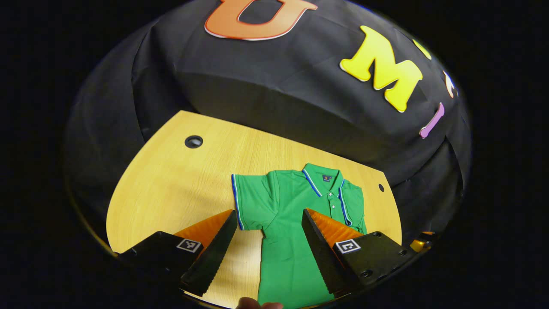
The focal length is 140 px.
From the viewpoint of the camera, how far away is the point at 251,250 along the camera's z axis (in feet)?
0.647

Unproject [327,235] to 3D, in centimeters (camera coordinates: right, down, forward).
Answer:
(4.3, 7.1, 8.6)

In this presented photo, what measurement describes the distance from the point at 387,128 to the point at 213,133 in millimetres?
652

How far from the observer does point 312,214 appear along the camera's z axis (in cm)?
12.7

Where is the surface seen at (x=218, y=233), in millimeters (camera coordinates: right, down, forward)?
(-44, 71, 89)

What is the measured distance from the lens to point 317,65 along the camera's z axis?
27.9 centimetres

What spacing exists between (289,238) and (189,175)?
269mm

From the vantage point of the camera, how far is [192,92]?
0.343m

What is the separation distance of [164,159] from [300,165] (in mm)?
394

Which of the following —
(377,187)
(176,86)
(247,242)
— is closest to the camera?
(247,242)

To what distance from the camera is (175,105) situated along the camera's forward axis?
370 mm

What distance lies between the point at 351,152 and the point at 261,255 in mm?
549

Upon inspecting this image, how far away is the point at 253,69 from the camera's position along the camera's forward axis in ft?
0.980

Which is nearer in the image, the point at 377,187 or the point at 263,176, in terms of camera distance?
the point at 263,176

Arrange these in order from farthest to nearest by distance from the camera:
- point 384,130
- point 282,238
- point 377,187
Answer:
1. point 377,187
2. point 384,130
3. point 282,238

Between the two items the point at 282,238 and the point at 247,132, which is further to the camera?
the point at 247,132

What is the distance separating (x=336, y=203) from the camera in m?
0.347

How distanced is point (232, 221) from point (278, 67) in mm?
390

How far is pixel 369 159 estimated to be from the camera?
0.560 metres

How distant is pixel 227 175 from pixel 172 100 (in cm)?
37.5

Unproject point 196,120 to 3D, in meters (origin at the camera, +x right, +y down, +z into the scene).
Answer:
(-0.262, -0.140, 0.401)

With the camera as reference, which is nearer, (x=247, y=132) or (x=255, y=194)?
(x=255, y=194)

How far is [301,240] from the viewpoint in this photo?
0.236 m
